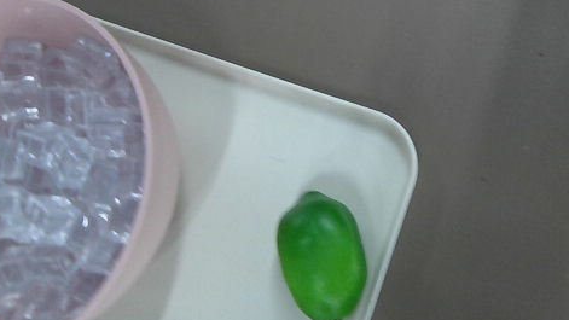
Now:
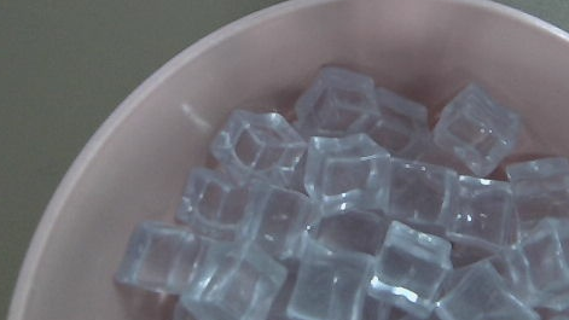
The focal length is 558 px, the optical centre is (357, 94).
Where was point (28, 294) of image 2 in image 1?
out of view
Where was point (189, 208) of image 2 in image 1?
out of view
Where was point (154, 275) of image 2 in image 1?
out of view
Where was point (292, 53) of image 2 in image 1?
out of view
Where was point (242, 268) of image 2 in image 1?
out of view
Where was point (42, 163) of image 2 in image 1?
out of view
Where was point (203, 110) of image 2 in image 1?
out of view
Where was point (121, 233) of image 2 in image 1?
out of view
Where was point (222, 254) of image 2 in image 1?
out of view
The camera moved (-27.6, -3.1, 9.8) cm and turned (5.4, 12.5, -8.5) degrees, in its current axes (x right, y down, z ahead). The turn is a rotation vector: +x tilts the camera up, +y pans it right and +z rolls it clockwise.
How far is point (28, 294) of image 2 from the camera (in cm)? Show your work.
Match in image 1: out of view, so can't triangulate
Depth ≈ 13.8 cm
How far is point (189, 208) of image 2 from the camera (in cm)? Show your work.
Match in image 1: out of view, so can't triangulate
Depth ≈ 19.2 cm
